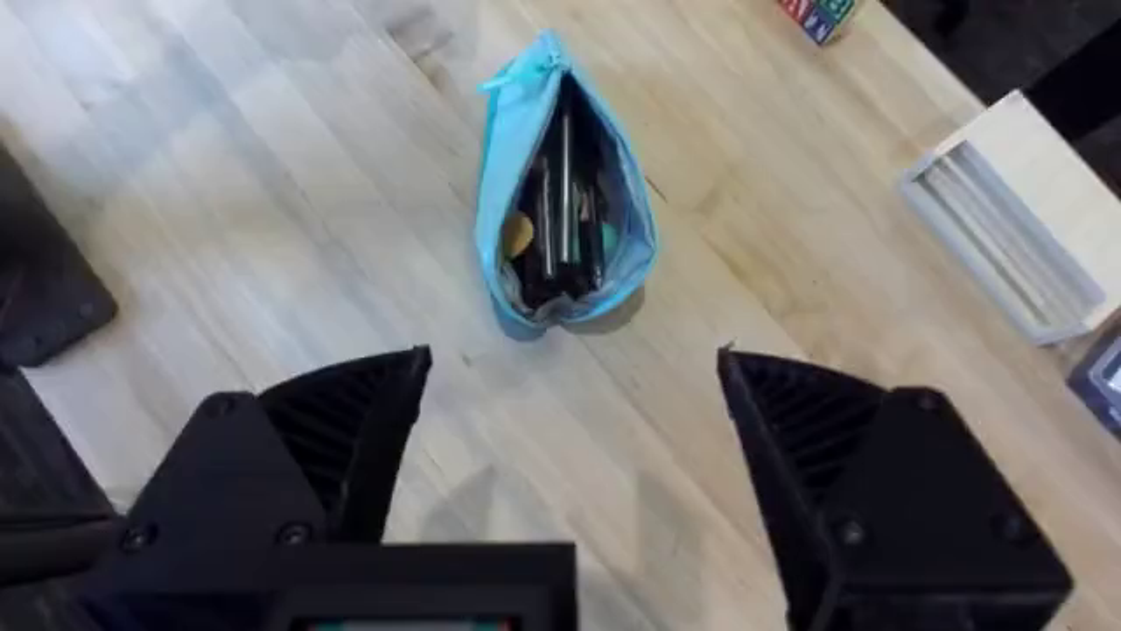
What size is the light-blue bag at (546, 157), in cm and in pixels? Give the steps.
Real size ~ 20.4 cm
Opposite edges: (522, 54), (586, 320)
Apparent size = sqrt((586 - 522)**2 + (320 - 54)**2) = 274 px
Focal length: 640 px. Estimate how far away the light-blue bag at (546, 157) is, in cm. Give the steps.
Distance from the camera = focal length * real size / apparent size = 640 * 20.4 / 274 = 47.6 cm
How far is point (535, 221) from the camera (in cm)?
48.1
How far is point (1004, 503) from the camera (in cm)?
11.3
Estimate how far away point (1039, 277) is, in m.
0.527
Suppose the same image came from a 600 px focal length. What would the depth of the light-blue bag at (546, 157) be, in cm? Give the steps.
Distance from the camera = focal length * real size / apparent size = 600 * 20.4 / 274 = 44.7 cm
